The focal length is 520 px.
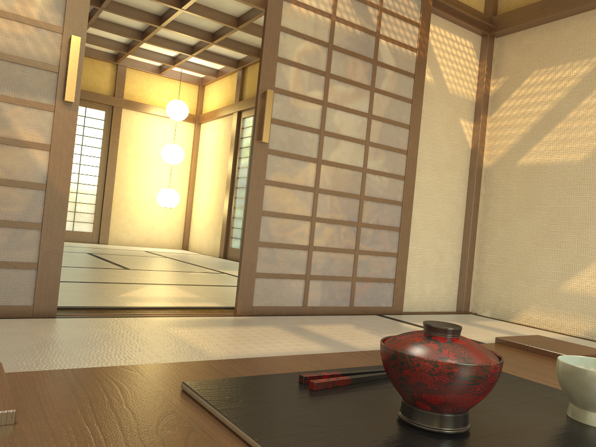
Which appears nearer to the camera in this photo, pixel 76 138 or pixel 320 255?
pixel 320 255

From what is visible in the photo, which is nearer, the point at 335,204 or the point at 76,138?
the point at 335,204

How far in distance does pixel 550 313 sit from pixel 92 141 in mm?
7039

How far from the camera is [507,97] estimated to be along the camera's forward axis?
159 inches

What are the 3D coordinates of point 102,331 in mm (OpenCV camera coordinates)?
(-823, 454, 2168)

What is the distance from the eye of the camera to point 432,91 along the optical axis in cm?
389

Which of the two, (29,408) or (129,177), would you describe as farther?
(129,177)

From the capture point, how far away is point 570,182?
11.7 feet

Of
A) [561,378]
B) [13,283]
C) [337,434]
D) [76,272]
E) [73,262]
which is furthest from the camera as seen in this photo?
[73,262]

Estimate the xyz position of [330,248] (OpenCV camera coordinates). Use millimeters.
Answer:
(205, 157, 3271)

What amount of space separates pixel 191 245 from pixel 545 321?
6400mm

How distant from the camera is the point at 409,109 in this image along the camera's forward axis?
3.62 metres

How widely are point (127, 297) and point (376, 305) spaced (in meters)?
1.63

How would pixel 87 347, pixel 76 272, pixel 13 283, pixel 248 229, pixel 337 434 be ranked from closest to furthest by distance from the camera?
1. pixel 337 434
2. pixel 87 347
3. pixel 13 283
4. pixel 248 229
5. pixel 76 272

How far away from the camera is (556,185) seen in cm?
365

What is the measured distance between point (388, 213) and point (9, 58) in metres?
2.38

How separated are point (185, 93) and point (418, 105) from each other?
6.17 meters

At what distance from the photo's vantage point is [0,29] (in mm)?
2230

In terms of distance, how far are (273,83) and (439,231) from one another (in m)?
1.82

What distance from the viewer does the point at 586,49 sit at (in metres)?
3.56

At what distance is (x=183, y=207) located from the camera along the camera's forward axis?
29.6 ft

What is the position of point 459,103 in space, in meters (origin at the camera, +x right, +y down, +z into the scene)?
(1.27, -0.94, 4.06)

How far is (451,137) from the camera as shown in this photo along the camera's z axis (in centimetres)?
403
